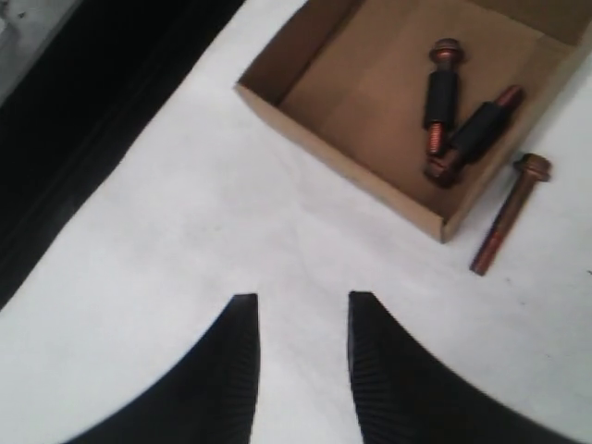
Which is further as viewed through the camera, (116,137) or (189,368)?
(116,137)

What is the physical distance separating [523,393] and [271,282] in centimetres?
15.3

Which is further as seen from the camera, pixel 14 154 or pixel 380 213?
pixel 14 154

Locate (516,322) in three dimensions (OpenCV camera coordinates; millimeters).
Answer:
(119, 65, 249)

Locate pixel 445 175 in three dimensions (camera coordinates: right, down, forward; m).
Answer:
(0.086, -0.016, 0.264)

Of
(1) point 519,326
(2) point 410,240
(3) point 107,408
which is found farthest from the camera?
(3) point 107,408

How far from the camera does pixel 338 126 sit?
30.7 centimetres

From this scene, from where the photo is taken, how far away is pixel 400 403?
69mm

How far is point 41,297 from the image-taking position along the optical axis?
34.4 cm

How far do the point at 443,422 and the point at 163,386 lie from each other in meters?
0.04

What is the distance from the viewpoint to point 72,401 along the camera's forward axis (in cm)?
31.6

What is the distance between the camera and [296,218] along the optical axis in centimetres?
30.0

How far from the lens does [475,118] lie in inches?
10.44

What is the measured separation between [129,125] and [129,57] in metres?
0.06

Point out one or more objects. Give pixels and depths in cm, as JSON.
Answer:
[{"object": "cardboard box", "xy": [351, 172], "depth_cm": 26.3}]

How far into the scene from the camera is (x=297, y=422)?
0.887 ft

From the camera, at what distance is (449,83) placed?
276 mm
